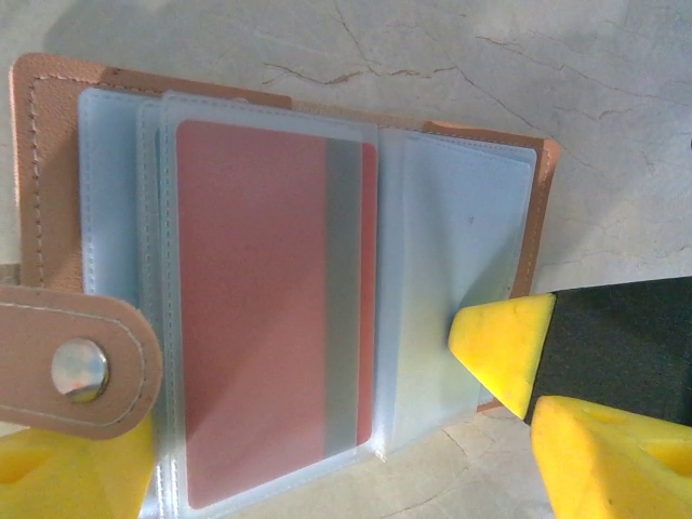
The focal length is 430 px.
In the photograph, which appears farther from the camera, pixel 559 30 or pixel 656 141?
pixel 656 141

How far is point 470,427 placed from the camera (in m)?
0.17

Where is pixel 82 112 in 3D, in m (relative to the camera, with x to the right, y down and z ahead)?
(-0.052, -0.030, 0.086)

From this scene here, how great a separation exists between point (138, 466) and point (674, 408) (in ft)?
0.38

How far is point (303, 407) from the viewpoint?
117mm

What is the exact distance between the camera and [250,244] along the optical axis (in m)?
0.10

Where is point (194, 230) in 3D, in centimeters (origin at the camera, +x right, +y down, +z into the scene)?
(-3.2, -0.7, 9.4)

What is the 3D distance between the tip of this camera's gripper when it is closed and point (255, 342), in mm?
30

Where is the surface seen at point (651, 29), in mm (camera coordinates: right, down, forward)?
(151, -112, 204)

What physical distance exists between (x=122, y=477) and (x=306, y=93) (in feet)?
0.33

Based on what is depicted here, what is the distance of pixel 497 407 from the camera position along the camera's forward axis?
17.2 cm

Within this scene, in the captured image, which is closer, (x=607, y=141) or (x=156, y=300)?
(x=156, y=300)

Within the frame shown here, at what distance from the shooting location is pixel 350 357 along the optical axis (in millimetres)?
124

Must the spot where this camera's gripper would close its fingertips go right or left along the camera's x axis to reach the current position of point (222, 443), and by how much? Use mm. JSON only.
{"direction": "left", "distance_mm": 30}

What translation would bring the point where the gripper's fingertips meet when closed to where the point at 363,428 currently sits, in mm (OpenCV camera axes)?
(6, 16, 36)

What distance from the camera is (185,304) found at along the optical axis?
0.313 ft

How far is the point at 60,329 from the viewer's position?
65mm

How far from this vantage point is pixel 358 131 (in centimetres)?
11.8

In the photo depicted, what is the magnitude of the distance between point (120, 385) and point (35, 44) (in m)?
0.07

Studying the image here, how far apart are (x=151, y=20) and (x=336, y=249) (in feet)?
0.23

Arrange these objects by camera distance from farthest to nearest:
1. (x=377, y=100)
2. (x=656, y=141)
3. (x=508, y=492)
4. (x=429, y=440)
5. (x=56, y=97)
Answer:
(x=656, y=141), (x=508, y=492), (x=429, y=440), (x=377, y=100), (x=56, y=97)

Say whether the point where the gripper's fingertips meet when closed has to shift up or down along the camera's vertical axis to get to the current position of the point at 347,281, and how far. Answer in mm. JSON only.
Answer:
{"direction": "up", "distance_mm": 29}

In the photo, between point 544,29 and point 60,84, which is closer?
point 60,84

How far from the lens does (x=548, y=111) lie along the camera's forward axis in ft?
0.56

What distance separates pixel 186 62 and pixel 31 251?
54 millimetres

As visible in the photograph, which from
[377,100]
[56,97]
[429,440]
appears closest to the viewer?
[56,97]
